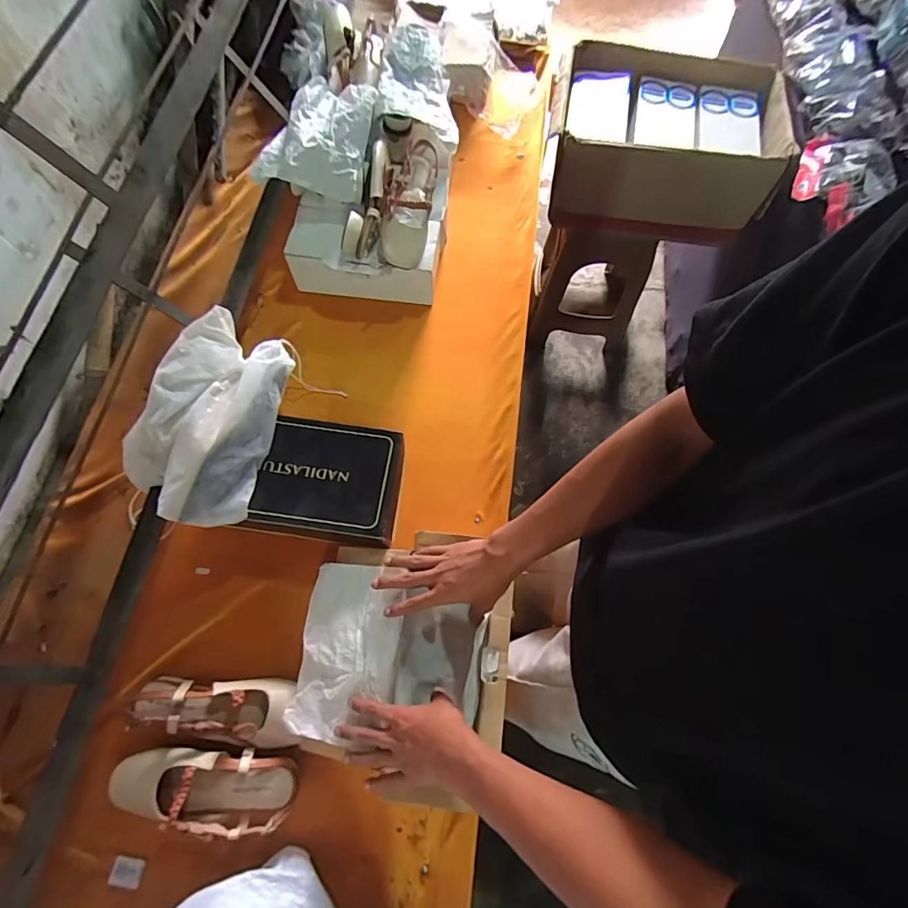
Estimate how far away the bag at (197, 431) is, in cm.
64.0
